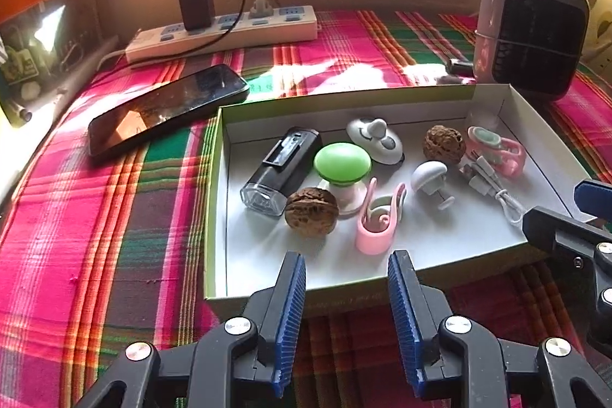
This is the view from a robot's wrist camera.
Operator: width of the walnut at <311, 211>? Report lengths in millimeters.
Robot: About 29 mm.
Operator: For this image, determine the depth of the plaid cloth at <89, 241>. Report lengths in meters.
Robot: About 0.181 m.
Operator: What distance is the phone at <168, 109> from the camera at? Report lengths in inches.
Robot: About 10.5 in.
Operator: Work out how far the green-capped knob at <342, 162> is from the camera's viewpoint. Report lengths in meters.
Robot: About 0.193 m.
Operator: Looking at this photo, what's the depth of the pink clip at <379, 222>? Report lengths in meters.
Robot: About 0.186 m.
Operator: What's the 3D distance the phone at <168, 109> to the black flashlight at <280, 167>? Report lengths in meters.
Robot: About 0.147 m.
